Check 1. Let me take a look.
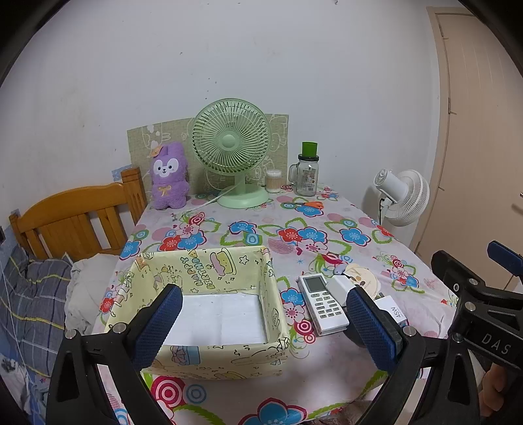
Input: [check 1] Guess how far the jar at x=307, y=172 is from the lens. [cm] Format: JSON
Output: {"answer_cm": 64.8}
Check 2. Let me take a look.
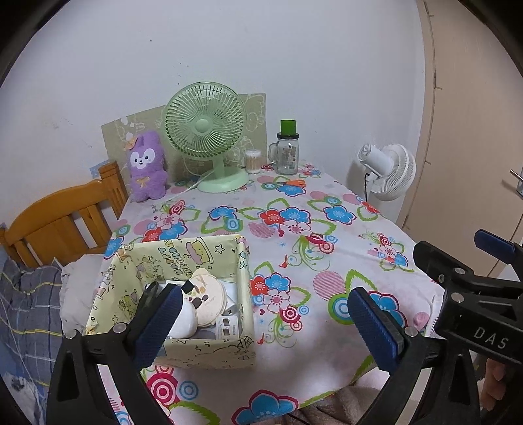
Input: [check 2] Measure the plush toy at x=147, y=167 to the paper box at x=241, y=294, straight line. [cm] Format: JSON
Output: {"answer_cm": 53.1}
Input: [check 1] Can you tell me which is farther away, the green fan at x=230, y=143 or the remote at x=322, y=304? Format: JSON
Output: {"answer": "green fan"}
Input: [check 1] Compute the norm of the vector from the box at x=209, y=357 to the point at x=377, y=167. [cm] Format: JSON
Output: {"answer_cm": 104.0}
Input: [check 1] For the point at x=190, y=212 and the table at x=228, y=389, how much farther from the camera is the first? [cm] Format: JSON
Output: {"answer_cm": 40.3}
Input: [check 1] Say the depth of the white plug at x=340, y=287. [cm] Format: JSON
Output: {"answer_cm": 27.7}
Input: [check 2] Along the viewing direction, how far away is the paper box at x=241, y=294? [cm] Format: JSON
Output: {"answer_cm": 19.6}
